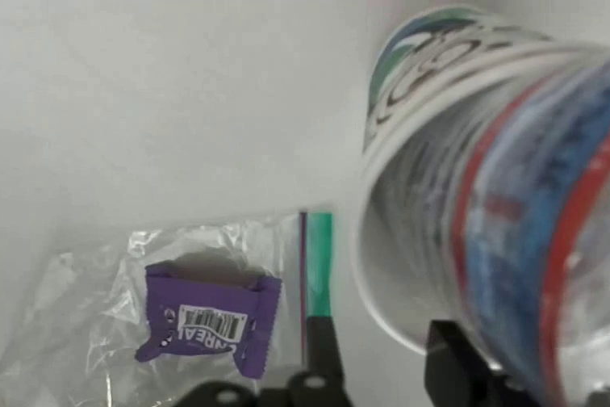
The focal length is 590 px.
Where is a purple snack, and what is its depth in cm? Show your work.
Location: (208, 317)
Edge pixels: (146, 312), (272, 328)
Size in the image = √((272 - 146)² + (328 - 312)²) = 127 px
True size ≈ 5.9 cm
Depth = focal length × true size / size in the image = 590 × 5.9 / 127 = 27.4 cm
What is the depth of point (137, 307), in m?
0.274
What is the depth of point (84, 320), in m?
0.276
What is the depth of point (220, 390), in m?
0.120
